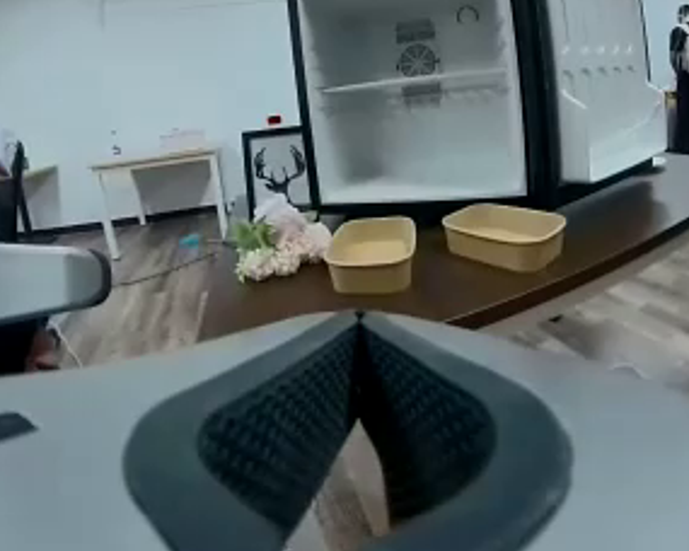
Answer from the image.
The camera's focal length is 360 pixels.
Point (x=230, y=66) nearer to the lens than point (x=131, y=329)? no
How far is it from point (x=443, y=184) over to point (x=230, y=66)? It's about 3236 mm.
Which lies at a shorter distance from the camera: point (x=429, y=10) or point (x=682, y=211)? Pretty sure it's point (x=682, y=211).
Camera-to-point (x=540, y=126) range? Roughly 488 mm.
Which one is farther, camera-wise: point (x=172, y=175) or point (x=443, y=184)? It would be point (x=172, y=175).
Taking depth into account, what's the distance between point (x=429, y=10) and point (x=131, y=329)? Straight line: 1978 mm.
